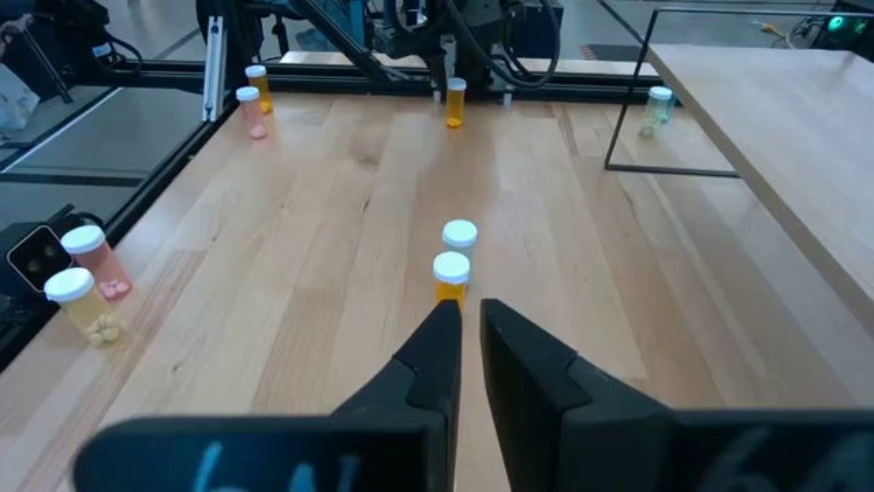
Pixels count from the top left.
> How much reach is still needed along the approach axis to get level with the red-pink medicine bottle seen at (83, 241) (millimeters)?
217 millimeters
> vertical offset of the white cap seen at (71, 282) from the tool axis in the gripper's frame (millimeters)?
down by 75 millimeters
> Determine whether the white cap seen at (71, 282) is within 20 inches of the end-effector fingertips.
yep
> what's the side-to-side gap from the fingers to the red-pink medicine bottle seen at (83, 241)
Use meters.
left by 0.283 meters
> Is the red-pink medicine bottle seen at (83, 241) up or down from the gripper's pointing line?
down
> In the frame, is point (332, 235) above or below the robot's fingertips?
above
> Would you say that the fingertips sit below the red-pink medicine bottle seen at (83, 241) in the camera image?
yep
